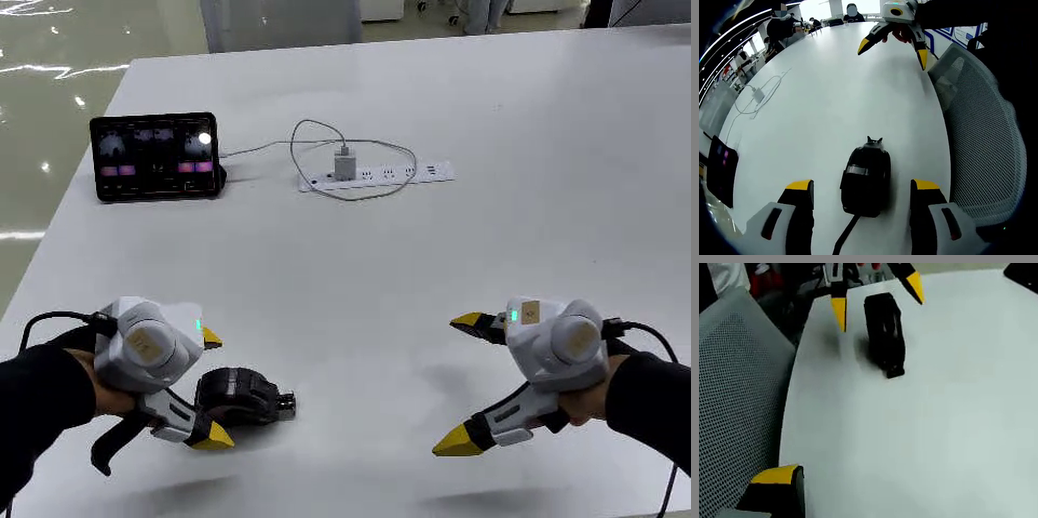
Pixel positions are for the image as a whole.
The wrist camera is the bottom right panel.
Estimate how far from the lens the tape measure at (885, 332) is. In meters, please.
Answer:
about 0.292 meters
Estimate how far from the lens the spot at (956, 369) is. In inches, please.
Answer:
about 10.3 inches
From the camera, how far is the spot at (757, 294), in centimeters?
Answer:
about 118.6 centimeters
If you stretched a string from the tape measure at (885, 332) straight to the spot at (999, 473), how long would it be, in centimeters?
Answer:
about 22.1 centimeters
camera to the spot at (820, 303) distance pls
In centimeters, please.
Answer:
about 57.0 centimeters
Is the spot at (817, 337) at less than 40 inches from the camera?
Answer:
yes
